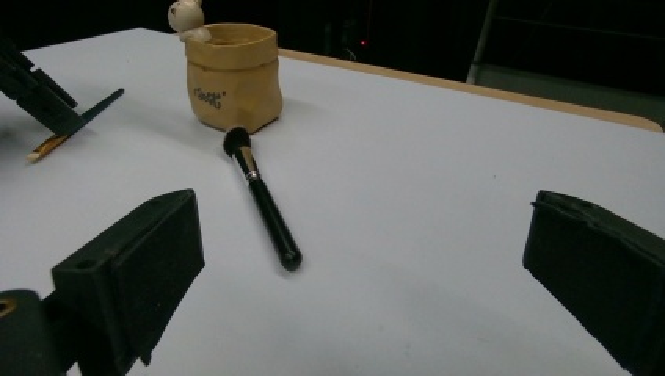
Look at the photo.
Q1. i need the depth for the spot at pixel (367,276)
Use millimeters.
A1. 177 millimeters

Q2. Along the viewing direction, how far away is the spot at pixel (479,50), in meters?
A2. 1.477 meters

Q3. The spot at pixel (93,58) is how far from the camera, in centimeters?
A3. 47.5 centimeters

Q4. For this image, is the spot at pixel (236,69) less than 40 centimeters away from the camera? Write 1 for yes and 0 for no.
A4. 1

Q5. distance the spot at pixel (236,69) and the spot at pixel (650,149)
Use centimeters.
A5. 35.2 centimeters

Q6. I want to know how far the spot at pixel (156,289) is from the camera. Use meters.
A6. 0.068 meters

